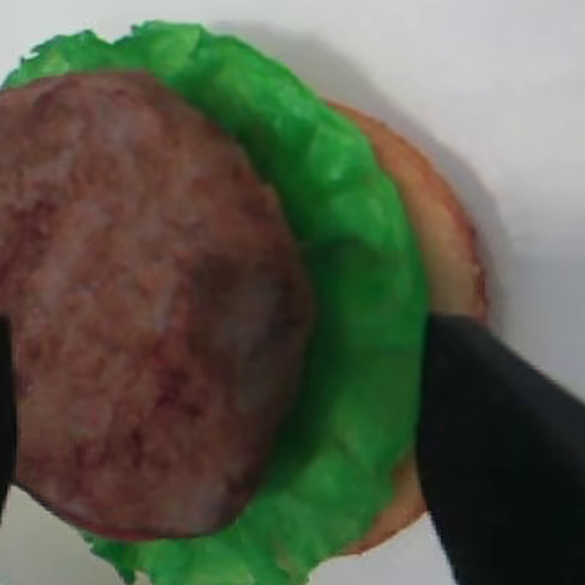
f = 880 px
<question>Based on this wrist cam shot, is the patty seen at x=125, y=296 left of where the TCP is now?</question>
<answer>Yes.</answer>
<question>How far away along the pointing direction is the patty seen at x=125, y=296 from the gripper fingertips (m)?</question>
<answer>0.04 m.</answer>
